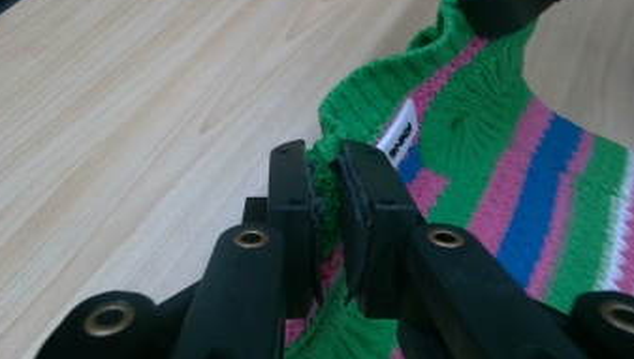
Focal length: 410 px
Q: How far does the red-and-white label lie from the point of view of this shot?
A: I can't see the red-and-white label here.
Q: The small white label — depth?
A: around 12.2 centimeters
